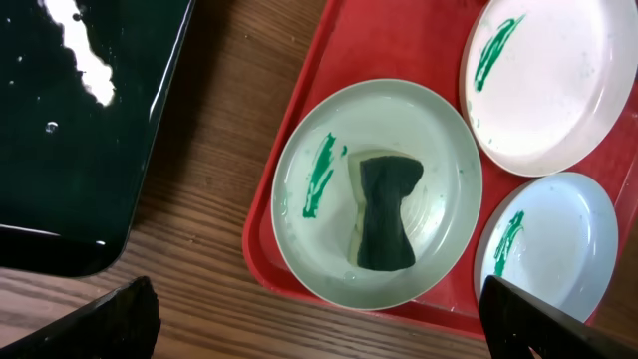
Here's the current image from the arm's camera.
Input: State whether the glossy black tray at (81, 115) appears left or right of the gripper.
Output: left
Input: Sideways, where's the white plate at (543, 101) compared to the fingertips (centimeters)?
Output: right 21.7 centimeters
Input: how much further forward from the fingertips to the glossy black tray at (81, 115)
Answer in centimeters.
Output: 13.0 centimeters
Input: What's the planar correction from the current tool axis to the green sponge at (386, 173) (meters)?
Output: right 0.050 meters, then down 0.029 meters
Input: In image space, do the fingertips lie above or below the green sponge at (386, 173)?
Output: below
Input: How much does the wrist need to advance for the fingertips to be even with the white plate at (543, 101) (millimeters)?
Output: 242 millimeters
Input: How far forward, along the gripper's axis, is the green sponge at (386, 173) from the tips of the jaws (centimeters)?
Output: 14.9 centimeters
